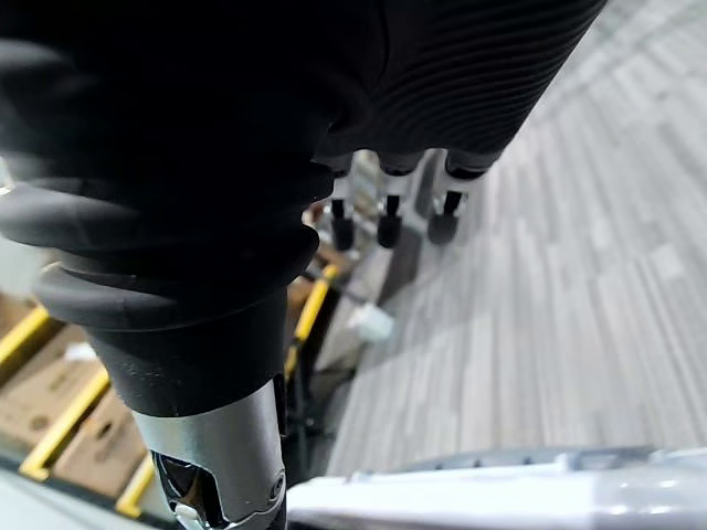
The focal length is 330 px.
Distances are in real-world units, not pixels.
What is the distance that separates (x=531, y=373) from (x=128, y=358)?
857mm

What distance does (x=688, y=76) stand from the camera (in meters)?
0.812

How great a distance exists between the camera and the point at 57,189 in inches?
2.07

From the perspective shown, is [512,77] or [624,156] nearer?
[512,77]

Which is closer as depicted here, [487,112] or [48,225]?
[48,225]

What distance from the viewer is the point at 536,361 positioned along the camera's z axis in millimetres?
767

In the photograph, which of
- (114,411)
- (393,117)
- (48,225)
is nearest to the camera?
(48,225)

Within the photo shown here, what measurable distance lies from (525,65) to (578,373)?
0.771 m

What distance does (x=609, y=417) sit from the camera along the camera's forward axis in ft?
1.881

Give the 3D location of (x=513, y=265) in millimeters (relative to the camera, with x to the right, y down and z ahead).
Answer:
(497, -39, 1003)

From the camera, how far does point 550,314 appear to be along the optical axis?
802mm

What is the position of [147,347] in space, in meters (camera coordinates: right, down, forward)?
(-0.038, 0.013, 0.063)

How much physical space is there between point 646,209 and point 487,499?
88.5 centimetres

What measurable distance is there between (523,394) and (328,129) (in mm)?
839

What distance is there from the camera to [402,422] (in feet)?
3.480

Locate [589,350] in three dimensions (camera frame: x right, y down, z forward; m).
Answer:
(0.486, 0.144, 0.673)

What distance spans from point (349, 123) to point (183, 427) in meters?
0.077

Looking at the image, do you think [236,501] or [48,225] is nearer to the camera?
[48,225]

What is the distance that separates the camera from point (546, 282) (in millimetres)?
868

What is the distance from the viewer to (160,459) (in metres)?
0.079

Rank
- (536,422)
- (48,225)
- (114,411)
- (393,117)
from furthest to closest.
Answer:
(114,411), (536,422), (393,117), (48,225)

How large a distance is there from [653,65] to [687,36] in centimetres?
9.8

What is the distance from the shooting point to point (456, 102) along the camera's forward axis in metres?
0.071
